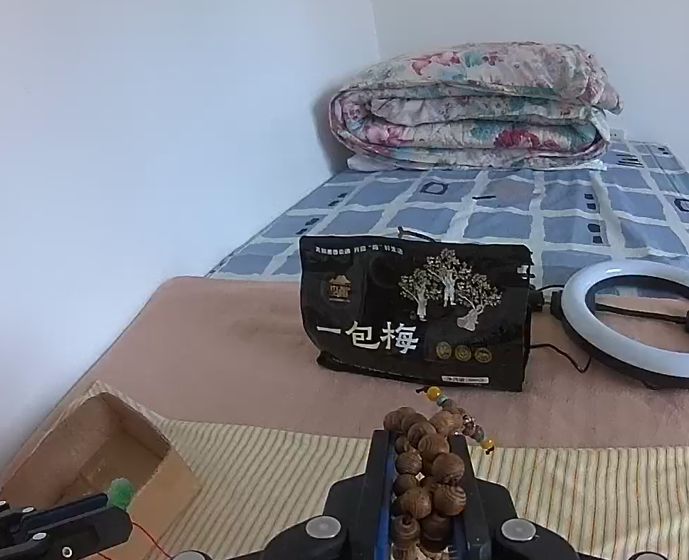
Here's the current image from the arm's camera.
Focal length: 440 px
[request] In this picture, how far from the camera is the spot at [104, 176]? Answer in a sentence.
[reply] The distance between the lens and the spot at [104, 176] is 63.0 centimetres.
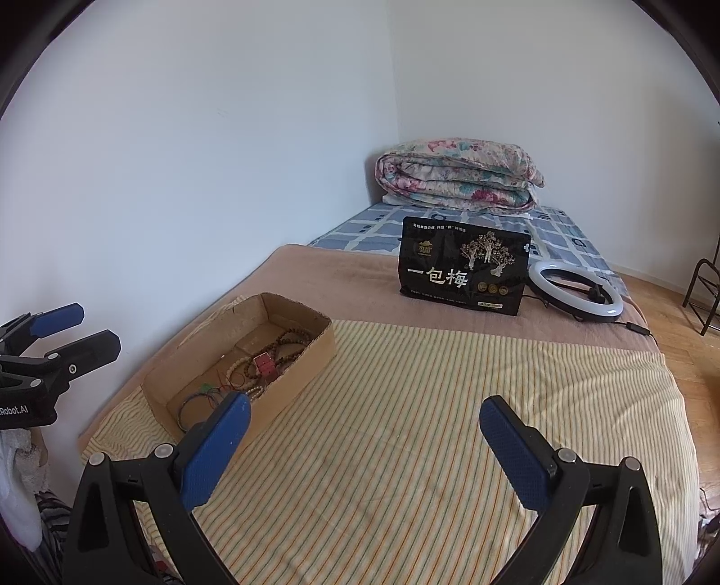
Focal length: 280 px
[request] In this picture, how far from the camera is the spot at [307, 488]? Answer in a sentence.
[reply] The distance between the lens and the spot at [307, 488] is 24.4 centimetres.
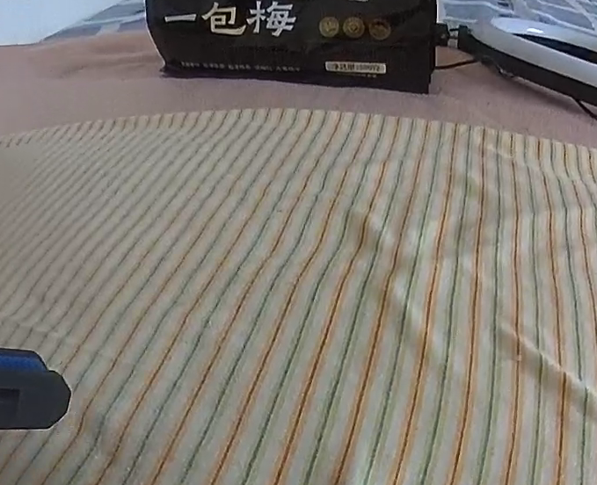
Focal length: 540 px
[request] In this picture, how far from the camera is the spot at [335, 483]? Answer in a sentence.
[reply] The distance between the lens and the spot at [335, 483] is 15.5 centimetres.
